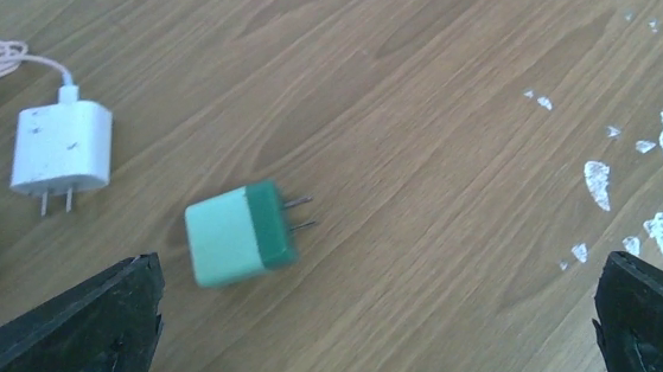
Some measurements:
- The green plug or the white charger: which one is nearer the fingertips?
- the green plug
